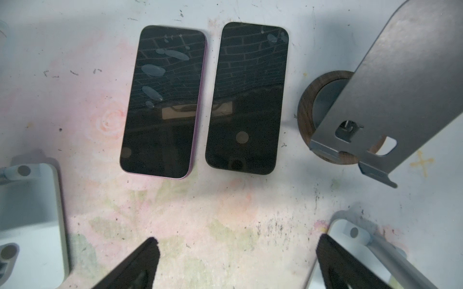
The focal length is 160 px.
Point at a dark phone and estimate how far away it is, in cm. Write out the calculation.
Pixel: (156, 152)
Endpoints: (154, 175), (174, 28)
Size in pixels = sqrt((174 - 154)^2 + (175 - 28)^2) = 148 px
True size ≈ 14.6 cm
Depth = focal length * true size / size in pixels = 160 * 14.6 / 148 = 15.8 cm
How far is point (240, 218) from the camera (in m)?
0.16
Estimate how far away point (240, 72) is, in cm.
17.2
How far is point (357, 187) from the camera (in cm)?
16.8
